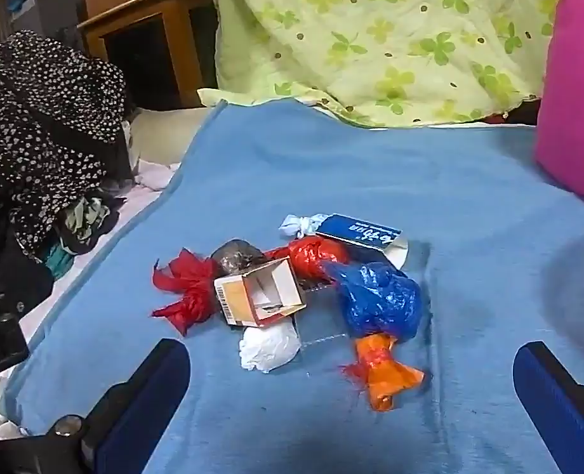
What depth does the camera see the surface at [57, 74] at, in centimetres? The depth is 83.6 cm.
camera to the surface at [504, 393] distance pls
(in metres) Depth: 0.272 m.
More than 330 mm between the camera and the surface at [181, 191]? Yes.
